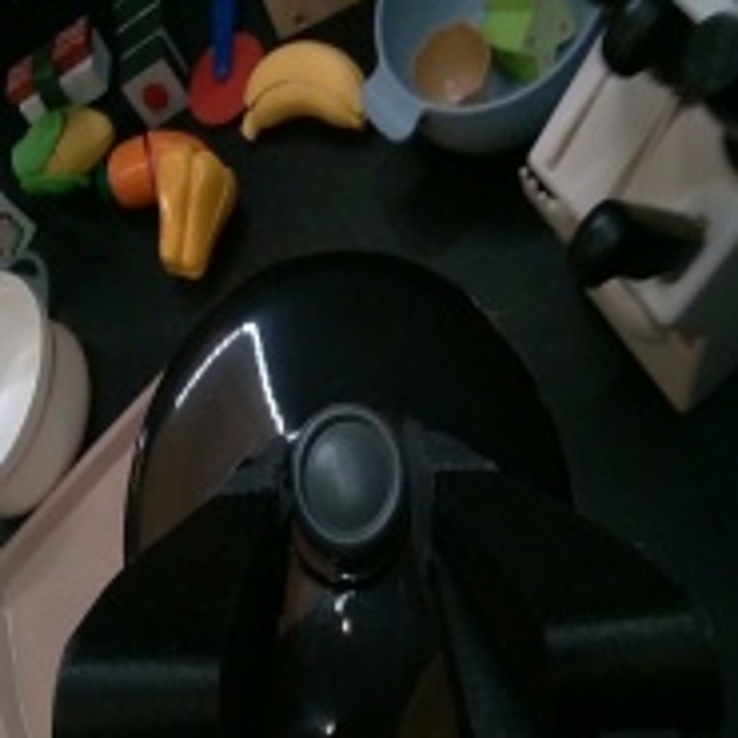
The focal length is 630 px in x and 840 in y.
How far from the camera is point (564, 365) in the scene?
0.303 m

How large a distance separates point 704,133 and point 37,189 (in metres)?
0.433

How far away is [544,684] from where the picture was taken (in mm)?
75

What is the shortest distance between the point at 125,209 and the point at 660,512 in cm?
36.3

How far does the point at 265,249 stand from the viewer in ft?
1.258

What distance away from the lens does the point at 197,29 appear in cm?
45.7

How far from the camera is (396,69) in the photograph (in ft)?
1.090

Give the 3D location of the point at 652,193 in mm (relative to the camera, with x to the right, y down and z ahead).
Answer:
(85, -40, 196)

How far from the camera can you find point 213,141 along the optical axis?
42.3 centimetres

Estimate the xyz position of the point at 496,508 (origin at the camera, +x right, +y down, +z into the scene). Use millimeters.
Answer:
(20, 17, 102)

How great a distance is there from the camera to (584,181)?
0.693 ft

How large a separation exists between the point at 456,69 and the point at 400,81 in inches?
1.15

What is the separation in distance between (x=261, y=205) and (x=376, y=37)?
110 mm

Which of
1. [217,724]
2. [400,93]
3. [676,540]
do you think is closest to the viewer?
[217,724]

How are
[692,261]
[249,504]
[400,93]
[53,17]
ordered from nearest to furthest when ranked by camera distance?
[249,504]
[692,261]
[400,93]
[53,17]

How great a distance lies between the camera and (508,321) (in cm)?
31.9

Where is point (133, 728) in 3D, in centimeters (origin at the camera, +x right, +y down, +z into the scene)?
(-2.6, 3.0, 6.8)

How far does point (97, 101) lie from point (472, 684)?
0.479 meters

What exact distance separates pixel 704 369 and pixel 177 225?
0.908 feet

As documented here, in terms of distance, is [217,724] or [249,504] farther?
[249,504]

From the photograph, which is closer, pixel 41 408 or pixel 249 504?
pixel 249 504

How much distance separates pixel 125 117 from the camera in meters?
0.462

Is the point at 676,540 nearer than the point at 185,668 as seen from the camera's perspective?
No
